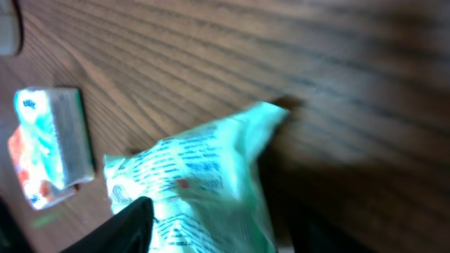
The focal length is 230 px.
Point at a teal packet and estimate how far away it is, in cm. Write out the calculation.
Location: (49, 108)
Endpoints: (44, 88), (68, 187)
Size in the image = √((68 − 44)² + (187 − 88)²) = 102 px
Real size ≈ 7.5 cm
Depth = focal length × real size ÷ size in the image = 230 × 7.5 ÷ 102 = 16.9 cm
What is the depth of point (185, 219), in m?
0.085
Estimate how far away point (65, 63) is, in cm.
18.0
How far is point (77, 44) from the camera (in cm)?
16.4
